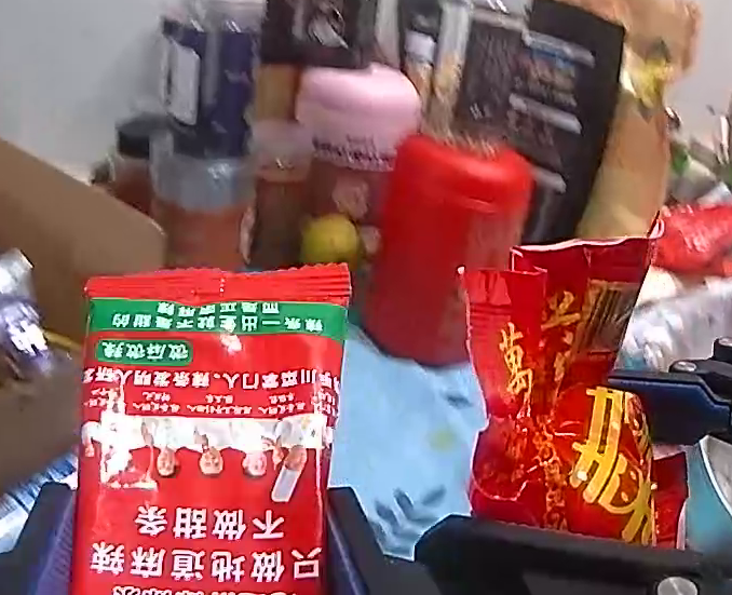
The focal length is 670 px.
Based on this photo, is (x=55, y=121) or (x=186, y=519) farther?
(x=55, y=121)

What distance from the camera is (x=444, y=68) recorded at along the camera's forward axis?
41.3 cm

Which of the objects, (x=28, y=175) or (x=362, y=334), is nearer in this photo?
(x=28, y=175)

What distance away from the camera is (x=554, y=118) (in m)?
0.50

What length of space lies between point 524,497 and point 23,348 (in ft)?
0.91

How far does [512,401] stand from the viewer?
12.1 cm

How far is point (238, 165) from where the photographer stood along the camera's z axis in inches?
18.25

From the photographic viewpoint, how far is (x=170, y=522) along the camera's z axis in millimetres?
105

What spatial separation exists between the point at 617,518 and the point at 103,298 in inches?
4.38

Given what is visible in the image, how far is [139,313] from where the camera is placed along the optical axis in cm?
12.8

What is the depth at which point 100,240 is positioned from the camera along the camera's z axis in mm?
342

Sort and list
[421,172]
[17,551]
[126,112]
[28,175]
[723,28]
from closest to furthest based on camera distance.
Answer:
[17,551] → [28,175] → [421,172] → [126,112] → [723,28]

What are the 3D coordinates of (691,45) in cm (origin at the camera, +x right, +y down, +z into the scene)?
(26.5, -19.1, 44.8)

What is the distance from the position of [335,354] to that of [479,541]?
0.05 metres

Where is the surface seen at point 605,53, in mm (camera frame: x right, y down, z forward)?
(188, -179, 453)

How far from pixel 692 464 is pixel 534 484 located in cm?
31.4

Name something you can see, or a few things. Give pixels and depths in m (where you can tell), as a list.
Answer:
- red canister (448, 246): 0.436 m
- pink-lidded jar (356, 117): 0.528 m
- green top band (215, 320)

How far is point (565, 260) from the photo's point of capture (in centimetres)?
12.7
